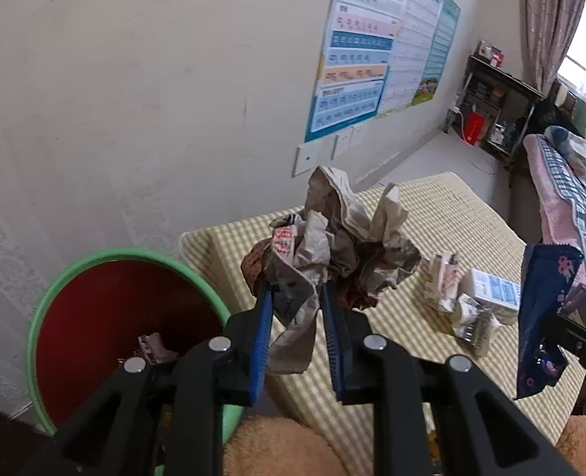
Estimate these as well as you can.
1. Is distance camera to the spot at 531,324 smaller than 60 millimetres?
Nope
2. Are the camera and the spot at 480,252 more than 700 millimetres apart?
Nope
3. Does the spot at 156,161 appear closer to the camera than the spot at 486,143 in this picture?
Yep
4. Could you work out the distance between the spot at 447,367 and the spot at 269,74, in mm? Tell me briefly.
About 516 millimetres.
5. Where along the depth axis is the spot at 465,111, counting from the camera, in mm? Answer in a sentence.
The camera is 1937 millimetres from the spot at 465,111.
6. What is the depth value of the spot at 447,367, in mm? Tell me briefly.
Looks like 64 millimetres.
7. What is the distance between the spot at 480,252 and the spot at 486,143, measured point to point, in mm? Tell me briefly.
Roughly 2219 millimetres in a straight line.
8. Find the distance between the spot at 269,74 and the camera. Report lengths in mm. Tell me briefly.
Somewhere near 450 millimetres.
